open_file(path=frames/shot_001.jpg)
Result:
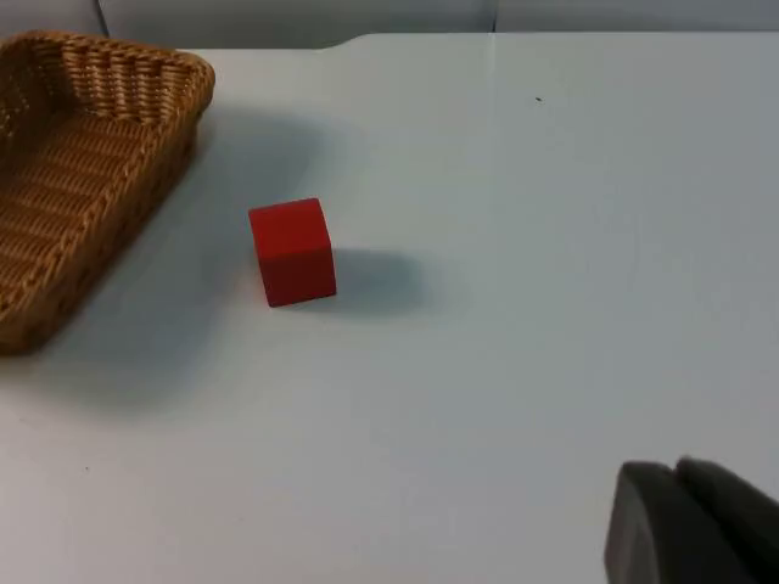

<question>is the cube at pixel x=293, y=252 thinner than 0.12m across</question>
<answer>Yes.</answer>
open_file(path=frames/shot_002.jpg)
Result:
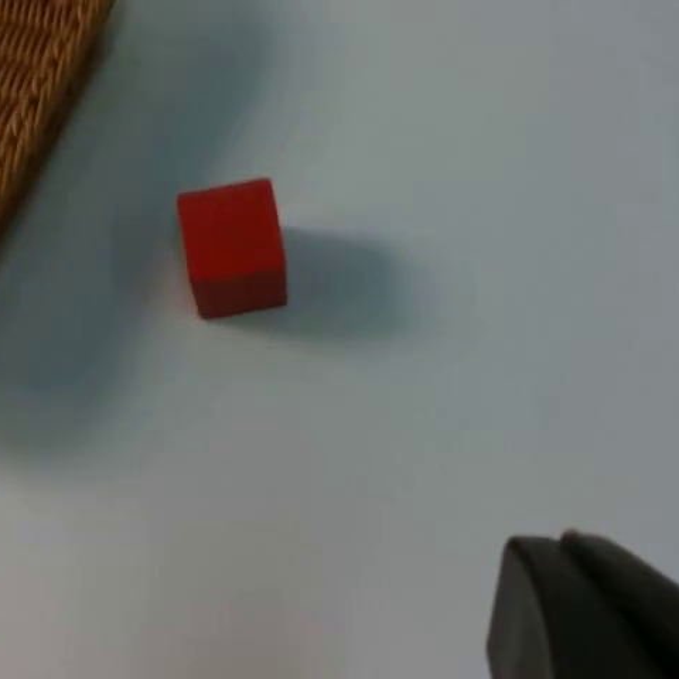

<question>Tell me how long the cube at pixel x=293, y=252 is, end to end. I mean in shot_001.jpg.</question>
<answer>Roughly 0.068m.</answer>
